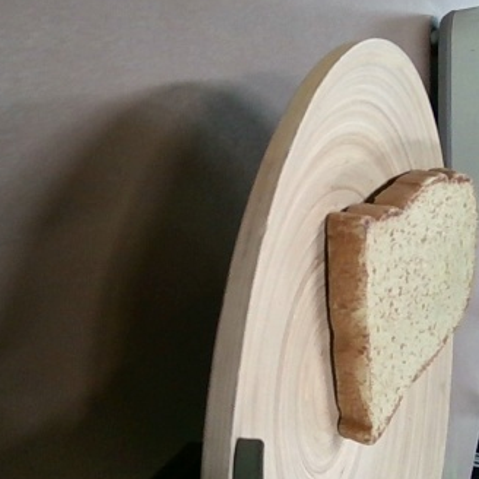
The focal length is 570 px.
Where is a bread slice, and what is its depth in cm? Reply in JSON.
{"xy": [400, 250], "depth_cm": 24.1}
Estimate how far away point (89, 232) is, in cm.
17.3
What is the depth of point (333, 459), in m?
0.250
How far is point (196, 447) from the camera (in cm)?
15.4
